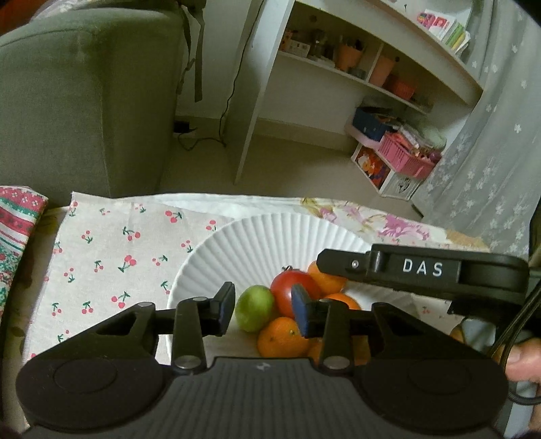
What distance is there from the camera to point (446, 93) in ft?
2.81

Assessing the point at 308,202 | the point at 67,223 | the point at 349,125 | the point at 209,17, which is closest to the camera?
the point at 67,223

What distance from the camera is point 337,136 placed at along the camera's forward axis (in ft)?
4.11

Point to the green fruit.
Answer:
(254,312)

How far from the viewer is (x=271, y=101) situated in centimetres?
104.0

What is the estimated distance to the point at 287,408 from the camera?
45 mm

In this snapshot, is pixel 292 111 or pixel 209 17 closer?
pixel 209 17

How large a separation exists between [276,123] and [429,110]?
0.81 metres

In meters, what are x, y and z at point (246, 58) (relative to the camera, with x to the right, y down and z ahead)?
(-0.056, -0.581, 0.706)

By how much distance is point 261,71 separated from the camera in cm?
60.6

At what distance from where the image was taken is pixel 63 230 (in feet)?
0.61

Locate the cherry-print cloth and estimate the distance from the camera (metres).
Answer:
(111,250), 0.198 metres

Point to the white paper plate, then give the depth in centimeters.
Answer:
(216, 250), 19.0 centimeters

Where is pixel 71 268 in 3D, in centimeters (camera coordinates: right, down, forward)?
(-16.9, 3.3, 17.3)

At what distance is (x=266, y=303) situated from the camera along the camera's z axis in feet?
0.56

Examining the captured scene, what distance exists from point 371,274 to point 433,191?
3.715 ft

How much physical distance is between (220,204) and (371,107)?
3.802 feet

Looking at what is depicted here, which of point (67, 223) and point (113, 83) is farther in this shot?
point (67, 223)

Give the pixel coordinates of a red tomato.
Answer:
(284, 285)

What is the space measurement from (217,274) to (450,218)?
3.532 ft

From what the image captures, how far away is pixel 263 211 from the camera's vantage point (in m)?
0.28
